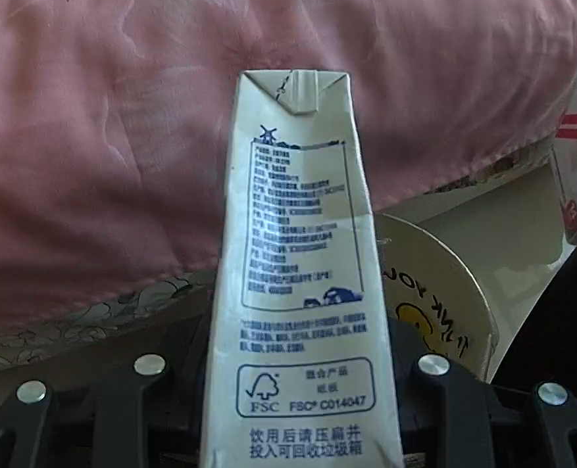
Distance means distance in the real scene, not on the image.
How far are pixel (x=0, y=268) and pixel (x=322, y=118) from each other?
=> Somewhere around 18.8 centimeters.
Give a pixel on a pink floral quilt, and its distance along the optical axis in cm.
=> (x=160, y=50), 16.9 centimeters
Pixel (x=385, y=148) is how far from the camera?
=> The depth is 24.8 centimeters.
